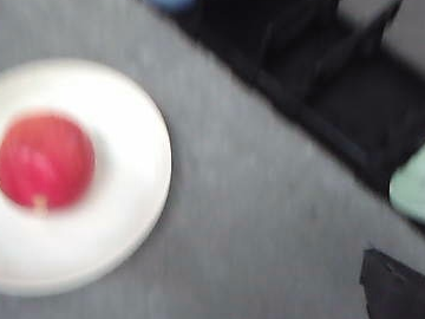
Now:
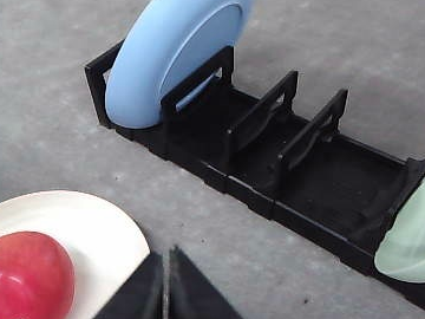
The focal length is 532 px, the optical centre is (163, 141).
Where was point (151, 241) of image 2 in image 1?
[172, 131]
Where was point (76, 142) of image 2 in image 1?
[103, 6]
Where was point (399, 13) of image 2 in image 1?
out of view
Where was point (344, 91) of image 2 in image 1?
[401, 0]
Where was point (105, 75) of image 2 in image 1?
out of view
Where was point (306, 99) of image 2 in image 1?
out of view
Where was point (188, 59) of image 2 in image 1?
out of view
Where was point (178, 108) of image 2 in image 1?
out of view
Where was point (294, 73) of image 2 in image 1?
out of view
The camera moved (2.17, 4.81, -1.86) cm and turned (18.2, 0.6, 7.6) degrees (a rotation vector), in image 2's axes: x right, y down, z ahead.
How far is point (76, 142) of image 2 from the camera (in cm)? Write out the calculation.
Match in image 1: (103, 6)
Lens distortion: small
With the camera's turn undone = (103, 6) rotated by (-18.2, -0.6, -7.6) degrees = (93, 187)
Disparity in y = 187 - 142 = 45 px
Pixels from centre = 187 - 141 = 46 px
Depth = (focal length * move down - pixels from centre * move ahead) / disparity = (532 * 4.81 - 46 * (-1.86)) / 45 = (2558.92 - (-85.56)) / 45 = 2644.48 / 45 = 58.8 cm
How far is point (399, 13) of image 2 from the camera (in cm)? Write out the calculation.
Match in image 1: out of view, so can't triangulate
Estimated depth: about 67.8 cm
